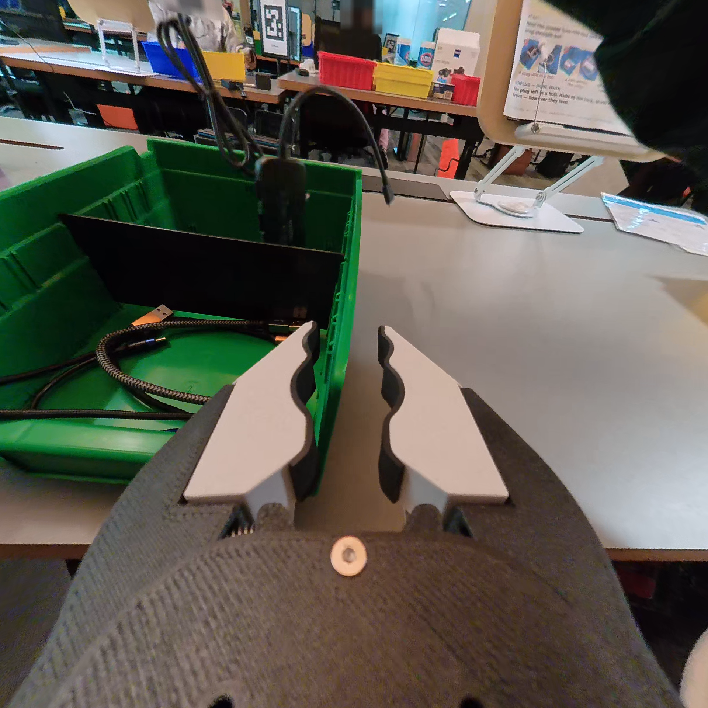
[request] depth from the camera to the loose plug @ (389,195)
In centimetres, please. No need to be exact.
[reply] About 34cm.
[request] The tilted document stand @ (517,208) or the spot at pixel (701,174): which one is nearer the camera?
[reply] The spot at pixel (701,174).
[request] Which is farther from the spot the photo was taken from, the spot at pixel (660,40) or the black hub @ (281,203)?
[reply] The black hub @ (281,203).
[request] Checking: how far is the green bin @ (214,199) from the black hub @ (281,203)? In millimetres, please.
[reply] About 143mm.
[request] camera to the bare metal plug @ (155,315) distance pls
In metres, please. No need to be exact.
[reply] About 0.25m.
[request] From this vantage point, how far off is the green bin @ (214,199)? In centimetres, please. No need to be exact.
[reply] About 32cm.
